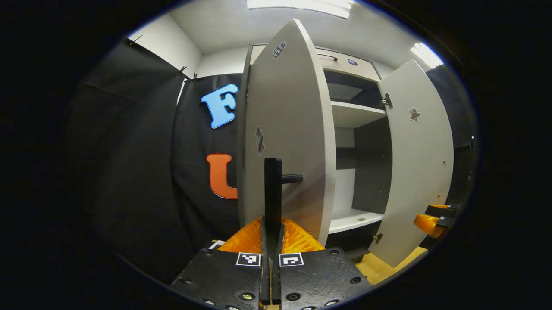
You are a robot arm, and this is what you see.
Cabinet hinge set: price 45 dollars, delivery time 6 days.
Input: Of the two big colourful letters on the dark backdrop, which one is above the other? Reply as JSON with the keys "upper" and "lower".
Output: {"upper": "blue letter F", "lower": "orange-red letter U"}
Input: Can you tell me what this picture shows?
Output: A fisheye view from a gripper with orange fingers in front of a light-coloured cabinet with open doors and shelves inside, with colourful letters on a black backdrop to the left.
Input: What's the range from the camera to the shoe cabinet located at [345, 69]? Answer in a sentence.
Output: Its depth is about 13.4 in.
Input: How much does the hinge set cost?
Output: 45 dollars
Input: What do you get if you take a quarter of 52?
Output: 13
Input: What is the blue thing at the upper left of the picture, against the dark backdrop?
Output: A blue letter F
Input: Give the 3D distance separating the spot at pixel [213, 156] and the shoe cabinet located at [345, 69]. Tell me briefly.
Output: About 35.3 in.
